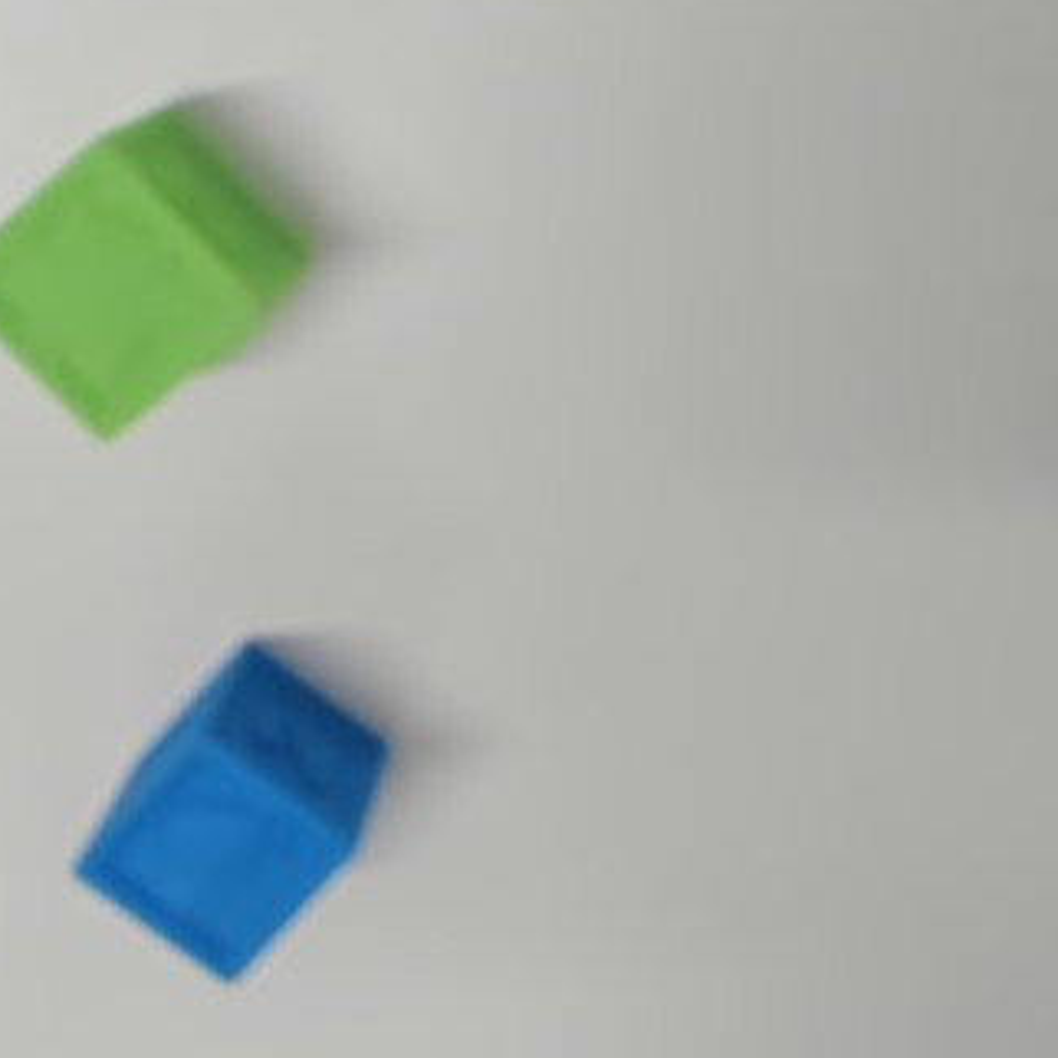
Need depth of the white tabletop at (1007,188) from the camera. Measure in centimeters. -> Depth: 44.1 cm.
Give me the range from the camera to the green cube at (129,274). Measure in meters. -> 0.398 m from the camera.
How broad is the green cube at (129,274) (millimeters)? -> That'd be about 80 mm.
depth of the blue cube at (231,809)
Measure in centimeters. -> About 43.3 cm from the camera.
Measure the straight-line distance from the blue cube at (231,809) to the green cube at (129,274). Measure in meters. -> Roughly 0.143 m.
